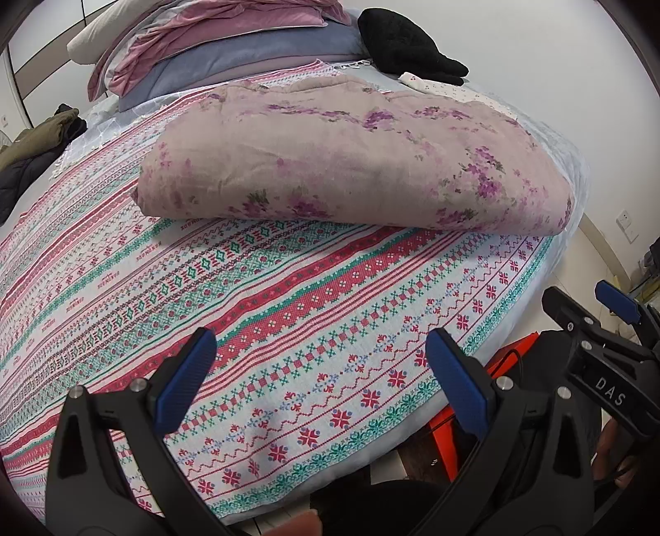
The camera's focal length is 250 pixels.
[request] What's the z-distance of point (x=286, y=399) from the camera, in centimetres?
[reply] Approximately 16.1 cm
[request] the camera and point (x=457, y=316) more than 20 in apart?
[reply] No
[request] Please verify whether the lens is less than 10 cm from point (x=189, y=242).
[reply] No
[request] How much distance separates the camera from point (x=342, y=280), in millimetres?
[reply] Approximately 217 mm
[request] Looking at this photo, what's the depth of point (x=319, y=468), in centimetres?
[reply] Approximately 13.4 cm
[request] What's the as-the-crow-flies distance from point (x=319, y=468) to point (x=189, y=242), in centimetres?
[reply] Approximately 23.0 cm
